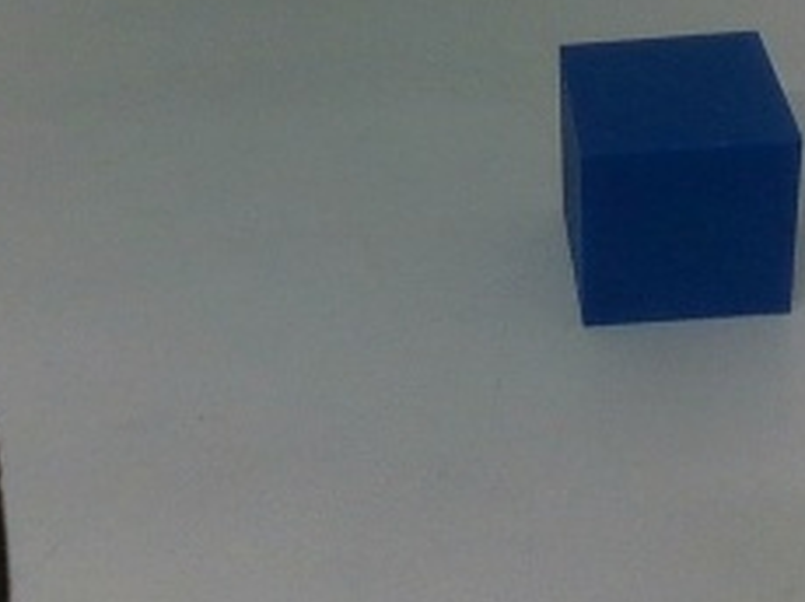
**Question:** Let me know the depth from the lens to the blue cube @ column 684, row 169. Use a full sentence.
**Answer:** The distance between the lens and the blue cube @ column 684, row 169 is 14.1 inches.

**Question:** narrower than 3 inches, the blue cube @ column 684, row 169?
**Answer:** yes

